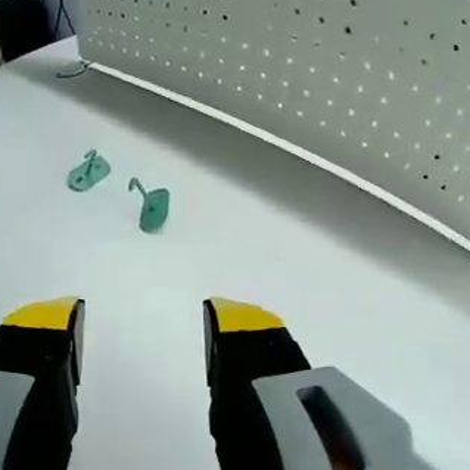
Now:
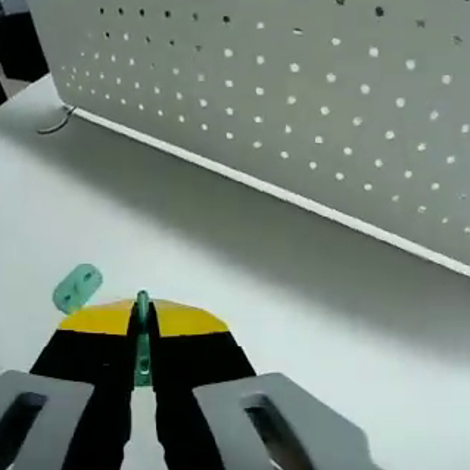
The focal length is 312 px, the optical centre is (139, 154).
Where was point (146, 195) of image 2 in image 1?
[149, 123]
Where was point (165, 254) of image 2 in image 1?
[163, 159]
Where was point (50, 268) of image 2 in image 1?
[67, 165]
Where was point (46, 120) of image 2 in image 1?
[65, 68]
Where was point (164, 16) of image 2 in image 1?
out of view
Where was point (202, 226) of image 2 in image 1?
[193, 145]
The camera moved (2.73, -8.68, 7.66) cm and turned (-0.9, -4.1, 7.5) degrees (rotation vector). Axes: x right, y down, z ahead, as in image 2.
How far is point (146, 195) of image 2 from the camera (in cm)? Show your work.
Match in image 1: (149, 123)
Lens distortion: small
Without the rotation = (149, 123) rotated by (0.9, 4.1, -7.5) degrees = (167, 115)
Parallax in y = 115 - 195 = -80 px
Pixels from centre = 115 - 154 = -39 px
Depth = (focal length * move down - pixels from centre * move ahead) / parallax = (312 * (-8.68) - (-39) * 7.66) / (-80) = (-2708.16 - (-298.74)) / (-80) = -2409.42 / (-80) = 30.1 cm
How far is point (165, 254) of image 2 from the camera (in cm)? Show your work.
Match in image 1: (163, 159)
Lens distortion: small
Without the rotation = (163, 159) rotated by (0.9, 4.1, -7.5) degrees = (186, 149)
Parallax in y = 149 - 254 = -105 px
Pixels from centre = 149 - 154 = -5 px
Depth = (focal length * move down - pixels from centre * move ahead) / parallax = (312 * (-8.68) - (-5) * 7.66) / (-105) = (-2708.16 - (-38.3)) / (-105) = -2669.86 / (-105) = 25.4 cm
